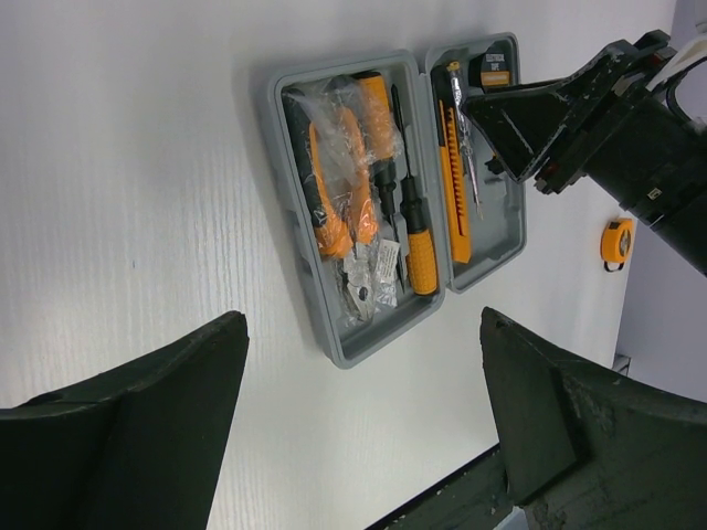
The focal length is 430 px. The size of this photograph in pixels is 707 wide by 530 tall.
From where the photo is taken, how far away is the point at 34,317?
20.2cm

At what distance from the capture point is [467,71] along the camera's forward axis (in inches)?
13.81

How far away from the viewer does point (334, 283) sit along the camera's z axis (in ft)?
0.958

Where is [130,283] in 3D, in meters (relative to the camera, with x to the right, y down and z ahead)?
(-0.120, 0.009, 0.226)

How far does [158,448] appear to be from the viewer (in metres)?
0.085

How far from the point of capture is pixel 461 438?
0.467 metres

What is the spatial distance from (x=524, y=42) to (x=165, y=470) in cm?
44.8

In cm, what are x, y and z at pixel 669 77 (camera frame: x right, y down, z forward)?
(17.0, -10.3, 23.4)

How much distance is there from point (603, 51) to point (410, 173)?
0.455 ft

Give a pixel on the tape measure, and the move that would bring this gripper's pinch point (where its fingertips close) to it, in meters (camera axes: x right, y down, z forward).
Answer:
(616,242), offset (0.363, -0.052, 0.455)

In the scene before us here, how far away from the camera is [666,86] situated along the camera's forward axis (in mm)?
242

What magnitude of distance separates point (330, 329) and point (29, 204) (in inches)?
7.02

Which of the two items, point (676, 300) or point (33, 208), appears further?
point (676, 300)

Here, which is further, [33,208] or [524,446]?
[33,208]

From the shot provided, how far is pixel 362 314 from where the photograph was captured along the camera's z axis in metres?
0.309

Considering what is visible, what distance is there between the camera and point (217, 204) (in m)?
0.247

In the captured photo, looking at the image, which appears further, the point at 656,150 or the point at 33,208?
the point at 656,150

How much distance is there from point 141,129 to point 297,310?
14.5cm
